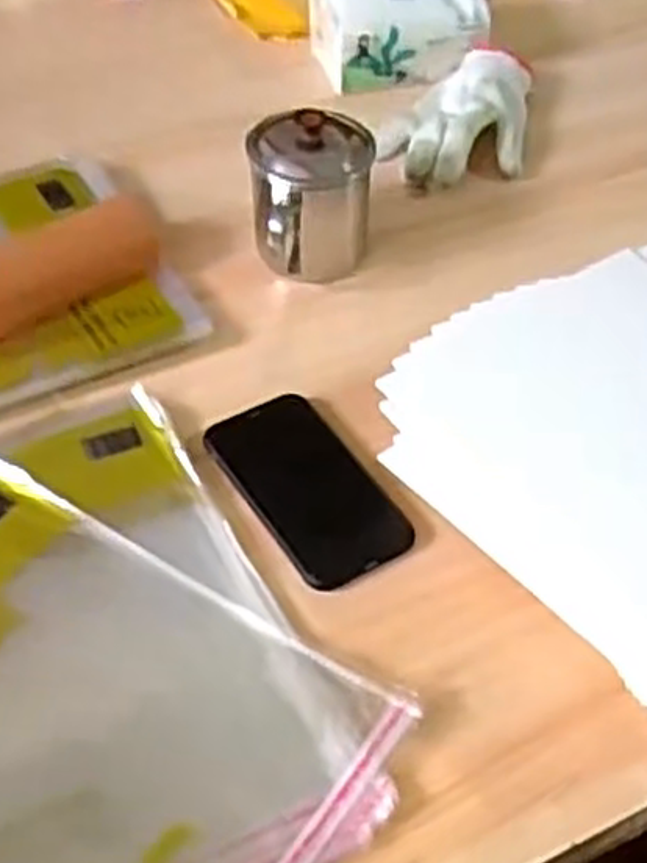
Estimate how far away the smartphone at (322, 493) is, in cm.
69.6
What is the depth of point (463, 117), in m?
0.88
